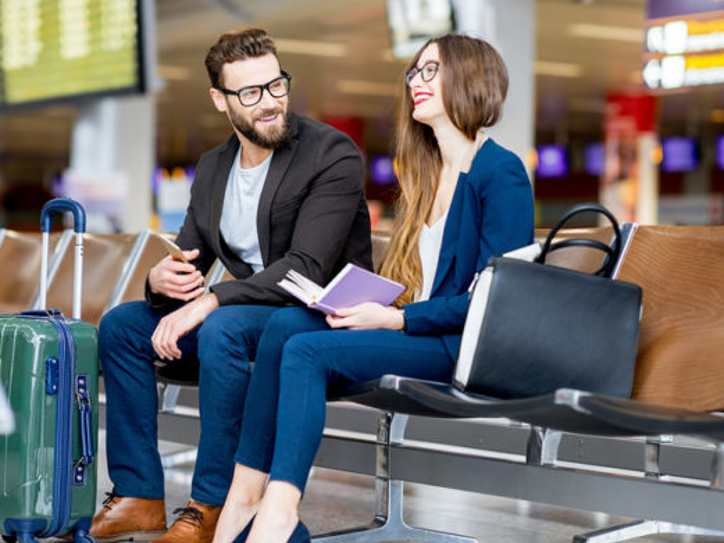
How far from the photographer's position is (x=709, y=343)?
259cm

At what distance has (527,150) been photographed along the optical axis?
7.96m

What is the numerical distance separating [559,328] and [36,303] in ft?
9.12

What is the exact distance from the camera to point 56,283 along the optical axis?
15.4ft

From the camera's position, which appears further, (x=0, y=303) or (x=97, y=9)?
(x=97, y=9)

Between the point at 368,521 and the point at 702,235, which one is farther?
the point at 368,521

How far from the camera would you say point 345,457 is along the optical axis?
120 inches

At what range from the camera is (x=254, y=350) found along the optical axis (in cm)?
276

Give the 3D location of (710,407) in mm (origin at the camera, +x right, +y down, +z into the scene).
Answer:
(700, 273, 2519)

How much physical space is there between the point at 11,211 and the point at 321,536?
32.5m

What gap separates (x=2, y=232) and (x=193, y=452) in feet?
4.21

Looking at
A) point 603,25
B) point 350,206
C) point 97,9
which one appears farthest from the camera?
point 603,25

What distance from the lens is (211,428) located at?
2684 millimetres

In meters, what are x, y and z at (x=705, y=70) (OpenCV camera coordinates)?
(1.92, -1.13, 7.03)

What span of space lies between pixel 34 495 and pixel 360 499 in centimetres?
132

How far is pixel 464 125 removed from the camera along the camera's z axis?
278 centimetres

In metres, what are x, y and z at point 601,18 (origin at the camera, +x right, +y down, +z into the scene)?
(2.06, -2.18, 10.85)

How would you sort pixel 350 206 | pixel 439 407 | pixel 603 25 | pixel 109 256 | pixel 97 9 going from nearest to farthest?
pixel 439 407 < pixel 350 206 < pixel 109 256 < pixel 97 9 < pixel 603 25

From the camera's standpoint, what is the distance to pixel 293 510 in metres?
2.36

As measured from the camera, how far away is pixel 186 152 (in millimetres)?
26077

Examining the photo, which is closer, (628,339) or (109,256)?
(628,339)

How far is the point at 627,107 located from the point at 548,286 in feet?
45.8

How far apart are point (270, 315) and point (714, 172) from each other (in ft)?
64.8
